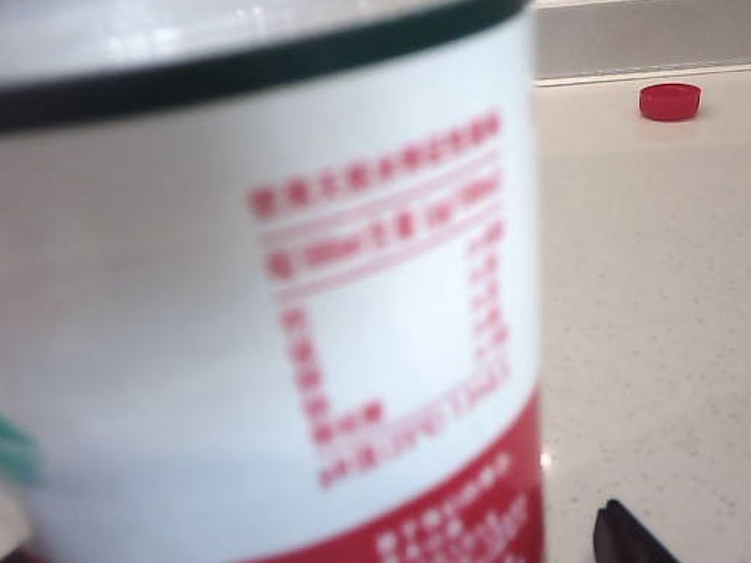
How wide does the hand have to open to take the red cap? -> 3.4 centimetres
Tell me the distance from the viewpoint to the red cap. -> 38.6 centimetres
